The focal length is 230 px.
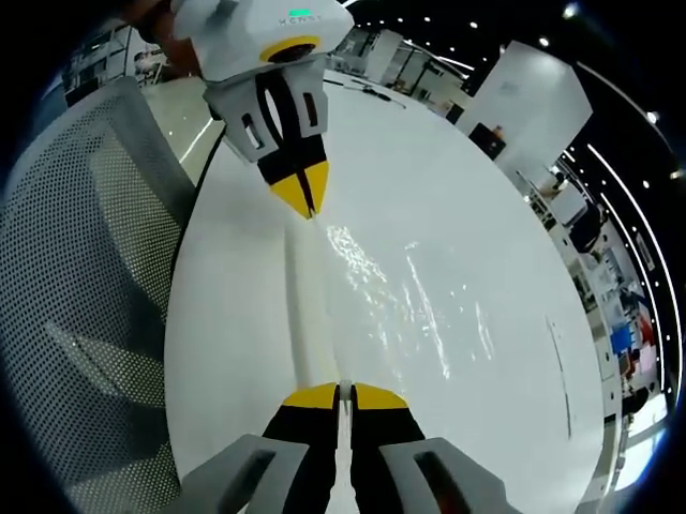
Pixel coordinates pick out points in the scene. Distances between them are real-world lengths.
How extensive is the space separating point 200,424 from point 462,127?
2.738 meters

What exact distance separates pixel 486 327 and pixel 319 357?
21.2cm

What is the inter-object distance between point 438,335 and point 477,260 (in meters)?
0.170

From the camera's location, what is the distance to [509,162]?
1.559 m

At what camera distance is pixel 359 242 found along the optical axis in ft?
0.768

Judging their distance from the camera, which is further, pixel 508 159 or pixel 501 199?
pixel 508 159

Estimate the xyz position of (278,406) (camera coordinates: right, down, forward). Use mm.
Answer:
(-45, 92, 129)

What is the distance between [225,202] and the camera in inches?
7.96

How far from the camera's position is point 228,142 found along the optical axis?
124 mm

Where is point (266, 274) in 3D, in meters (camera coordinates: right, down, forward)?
(-0.065, 0.003, 0.179)

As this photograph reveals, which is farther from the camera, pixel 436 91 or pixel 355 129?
pixel 436 91

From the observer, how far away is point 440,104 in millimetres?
3340

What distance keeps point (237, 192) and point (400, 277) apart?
198mm

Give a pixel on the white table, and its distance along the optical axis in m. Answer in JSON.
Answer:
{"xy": [493, 246], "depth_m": 0.358}

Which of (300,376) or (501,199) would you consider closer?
(300,376)

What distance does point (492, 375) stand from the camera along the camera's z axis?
0.202m

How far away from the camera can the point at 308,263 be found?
0.199m

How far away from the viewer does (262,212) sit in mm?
212
